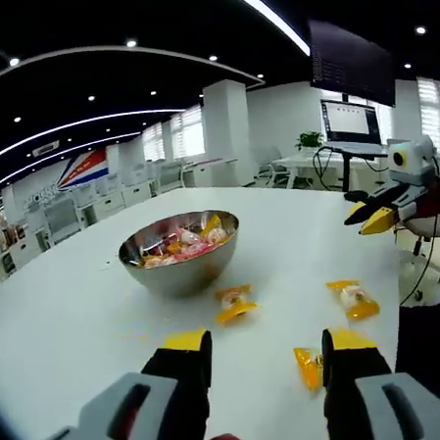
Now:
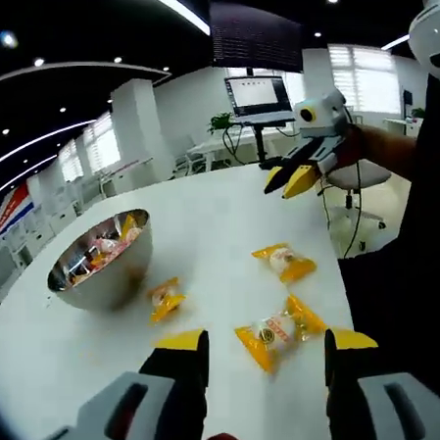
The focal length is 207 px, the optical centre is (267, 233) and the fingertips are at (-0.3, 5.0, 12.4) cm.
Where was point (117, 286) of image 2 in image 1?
[189, 279]
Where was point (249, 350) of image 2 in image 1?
[302, 369]
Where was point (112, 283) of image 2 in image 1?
[185, 275]
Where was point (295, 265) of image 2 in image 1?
[363, 304]
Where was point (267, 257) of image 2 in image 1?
[338, 290]
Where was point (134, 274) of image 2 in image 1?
[211, 273]
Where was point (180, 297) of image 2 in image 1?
[251, 305]
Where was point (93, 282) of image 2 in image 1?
[168, 269]
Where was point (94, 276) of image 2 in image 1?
[173, 265]
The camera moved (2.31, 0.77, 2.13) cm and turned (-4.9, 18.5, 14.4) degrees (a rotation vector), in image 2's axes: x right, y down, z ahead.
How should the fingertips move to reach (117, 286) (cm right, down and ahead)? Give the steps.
Same point in image 1: (189, 279)
Lens distortion: too large to triangulate
Depth ≈ 19.0 cm
Right of the camera ≈ -17.6 cm
Down from the camera ≈ 6.3 cm
Offset = (right, down, depth) - fingertips = (-17.6, 6.3, 19.0) - (-0.3, 5.0, 12.4) = (-17.3, 1.3, 6.6) cm
Between the fingers? no
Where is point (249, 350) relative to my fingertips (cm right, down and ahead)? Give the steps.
Same point in image 1: (302, 369)
Lens distortion: too large to triangulate
Depth ≈ 15.8 cm
Right of the camera ≈ -1.5 cm
Down from the camera ≈ 10.1 cm
Offset = (right, down, depth) - fingertips = (-1.5, 10.1, 15.8) - (-0.3, 5.0, 12.4) = (-1.2, 5.1, 3.4) cm
Between the fingers? no
